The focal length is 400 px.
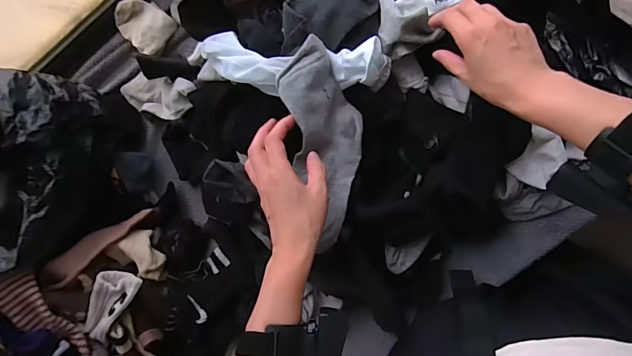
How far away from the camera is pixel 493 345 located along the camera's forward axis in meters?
0.364

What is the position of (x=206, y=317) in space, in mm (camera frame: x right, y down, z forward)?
(-165, 210, 619)

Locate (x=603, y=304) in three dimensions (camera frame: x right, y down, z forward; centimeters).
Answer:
(30.5, 13.4, 41.3)

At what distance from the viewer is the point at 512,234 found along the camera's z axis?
1.881 ft

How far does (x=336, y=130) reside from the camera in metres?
0.485

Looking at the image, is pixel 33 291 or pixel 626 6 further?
pixel 33 291

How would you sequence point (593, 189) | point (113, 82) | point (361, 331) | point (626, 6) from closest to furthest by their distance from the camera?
point (593, 189) < point (626, 6) < point (361, 331) < point (113, 82)

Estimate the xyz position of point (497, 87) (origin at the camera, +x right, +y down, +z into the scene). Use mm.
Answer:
(171, -86, 366)

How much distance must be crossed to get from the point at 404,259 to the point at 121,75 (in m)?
0.563

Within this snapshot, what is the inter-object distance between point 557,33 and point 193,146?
510 millimetres

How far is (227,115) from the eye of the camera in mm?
535

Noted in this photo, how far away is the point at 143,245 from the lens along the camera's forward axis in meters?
0.601

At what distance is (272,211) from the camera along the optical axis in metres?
0.408

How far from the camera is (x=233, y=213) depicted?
1.860ft

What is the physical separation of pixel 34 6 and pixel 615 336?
2.799 feet

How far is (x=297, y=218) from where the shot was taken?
392 mm

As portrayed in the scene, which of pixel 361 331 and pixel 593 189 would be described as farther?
pixel 361 331

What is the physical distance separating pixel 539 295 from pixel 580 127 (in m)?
0.234

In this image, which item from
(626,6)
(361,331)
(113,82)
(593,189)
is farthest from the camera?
(113,82)

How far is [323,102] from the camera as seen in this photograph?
453mm

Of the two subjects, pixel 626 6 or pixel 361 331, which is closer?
pixel 626 6

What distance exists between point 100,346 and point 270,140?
424mm

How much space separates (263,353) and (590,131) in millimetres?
328
